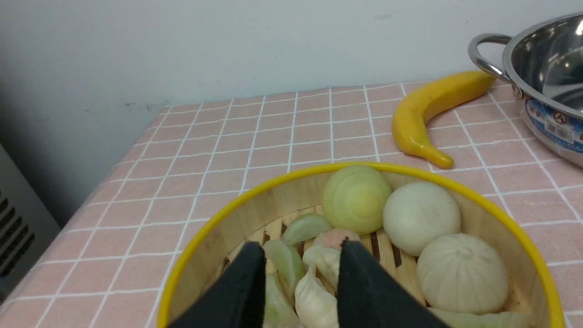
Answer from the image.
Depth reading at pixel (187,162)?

about 498 millimetres

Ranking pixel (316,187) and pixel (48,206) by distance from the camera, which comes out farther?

pixel (48,206)

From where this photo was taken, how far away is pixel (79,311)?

about 334 millimetres

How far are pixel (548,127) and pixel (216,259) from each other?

about 312 millimetres

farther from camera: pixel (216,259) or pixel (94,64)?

pixel (94,64)

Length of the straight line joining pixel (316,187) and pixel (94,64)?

about 446 millimetres

